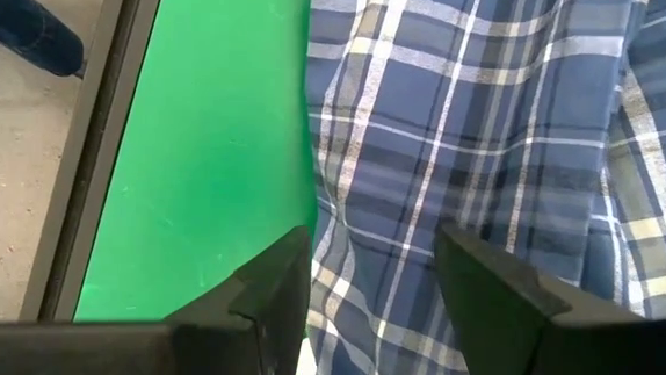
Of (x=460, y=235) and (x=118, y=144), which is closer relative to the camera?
(x=460, y=235)

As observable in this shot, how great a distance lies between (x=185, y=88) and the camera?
0.165 m

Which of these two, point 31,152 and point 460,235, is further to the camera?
point 31,152

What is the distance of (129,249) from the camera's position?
0.166 meters

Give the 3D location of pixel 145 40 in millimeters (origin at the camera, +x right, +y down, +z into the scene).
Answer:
(-81, -63, 161)

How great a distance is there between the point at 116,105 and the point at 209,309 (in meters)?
0.135

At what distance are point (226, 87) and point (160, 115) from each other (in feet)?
0.102

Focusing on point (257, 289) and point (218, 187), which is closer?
point (257, 289)

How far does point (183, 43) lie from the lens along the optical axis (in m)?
0.164

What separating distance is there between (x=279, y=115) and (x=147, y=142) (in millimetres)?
58

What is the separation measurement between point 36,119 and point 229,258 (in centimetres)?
99.4

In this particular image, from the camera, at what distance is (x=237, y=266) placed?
175 millimetres

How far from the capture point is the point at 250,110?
0.171m

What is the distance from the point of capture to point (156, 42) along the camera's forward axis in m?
0.162

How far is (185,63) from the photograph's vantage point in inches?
6.48

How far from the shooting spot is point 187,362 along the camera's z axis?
1.46 inches

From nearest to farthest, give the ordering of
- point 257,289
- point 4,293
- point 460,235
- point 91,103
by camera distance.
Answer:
point 257,289 < point 460,235 < point 91,103 < point 4,293

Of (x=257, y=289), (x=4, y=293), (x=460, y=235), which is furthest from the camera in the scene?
(x=4, y=293)

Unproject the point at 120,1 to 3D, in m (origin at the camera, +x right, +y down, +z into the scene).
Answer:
(-0.090, -0.079, 0.158)

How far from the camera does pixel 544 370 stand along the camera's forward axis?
6.1 centimetres

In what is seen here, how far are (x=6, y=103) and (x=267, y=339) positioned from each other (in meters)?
1.133

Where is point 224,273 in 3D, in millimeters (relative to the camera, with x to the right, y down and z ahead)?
(-50, 40, 174)

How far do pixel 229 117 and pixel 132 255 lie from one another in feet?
0.245
